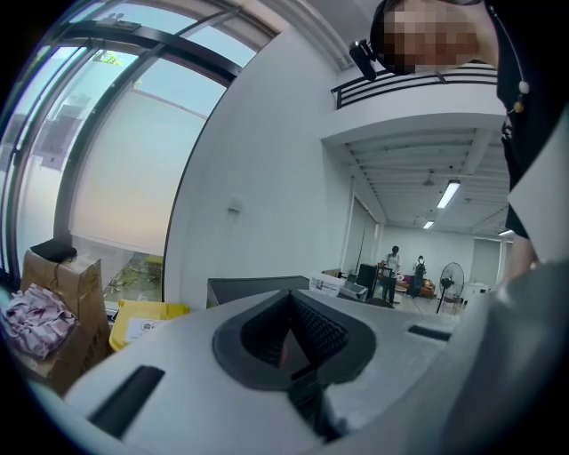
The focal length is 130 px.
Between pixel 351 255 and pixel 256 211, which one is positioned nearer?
pixel 256 211

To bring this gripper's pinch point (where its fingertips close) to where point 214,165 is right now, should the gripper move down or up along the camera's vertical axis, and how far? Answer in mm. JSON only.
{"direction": "up", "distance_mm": 437}

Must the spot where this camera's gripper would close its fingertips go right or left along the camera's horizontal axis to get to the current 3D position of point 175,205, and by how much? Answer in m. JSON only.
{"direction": "left", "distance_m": 0.630}

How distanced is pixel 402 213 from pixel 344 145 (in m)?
3.443

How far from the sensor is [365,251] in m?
3.555

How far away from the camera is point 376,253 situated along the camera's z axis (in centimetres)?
408.2

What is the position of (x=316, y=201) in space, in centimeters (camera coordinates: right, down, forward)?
(35.7, -27.8, 149.3)

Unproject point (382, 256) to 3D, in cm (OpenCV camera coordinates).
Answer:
(332.0, 105.8, 395.0)

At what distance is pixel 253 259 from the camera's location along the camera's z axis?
1.027m

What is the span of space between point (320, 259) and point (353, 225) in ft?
4.796

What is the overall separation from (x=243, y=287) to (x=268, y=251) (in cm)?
59.1

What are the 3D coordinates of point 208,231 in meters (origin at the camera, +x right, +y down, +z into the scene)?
(-0.491, 0.038, 0.785)

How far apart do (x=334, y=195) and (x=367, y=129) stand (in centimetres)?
91.7

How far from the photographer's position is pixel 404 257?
3.492m

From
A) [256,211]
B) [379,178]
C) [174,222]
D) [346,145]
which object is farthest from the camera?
[379,178]

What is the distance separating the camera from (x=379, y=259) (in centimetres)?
401.1

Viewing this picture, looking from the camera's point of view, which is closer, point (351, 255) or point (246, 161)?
point (246, 161)

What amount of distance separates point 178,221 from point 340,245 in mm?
2080

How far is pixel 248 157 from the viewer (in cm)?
90.6

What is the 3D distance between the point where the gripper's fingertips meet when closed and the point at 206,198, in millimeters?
846

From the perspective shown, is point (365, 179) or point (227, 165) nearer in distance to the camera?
point (227, 165)

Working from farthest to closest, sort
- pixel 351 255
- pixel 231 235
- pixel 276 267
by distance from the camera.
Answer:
pixel 351 255 > pixel 276 267 > pixel 231 235

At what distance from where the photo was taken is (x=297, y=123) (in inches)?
46.32

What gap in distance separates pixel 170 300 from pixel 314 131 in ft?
6.647

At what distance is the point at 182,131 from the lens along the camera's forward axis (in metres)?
0.775

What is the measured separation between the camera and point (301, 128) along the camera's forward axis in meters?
1.222

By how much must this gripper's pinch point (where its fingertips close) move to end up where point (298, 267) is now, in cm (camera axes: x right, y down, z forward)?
(12.7, 39.0, 128.0)
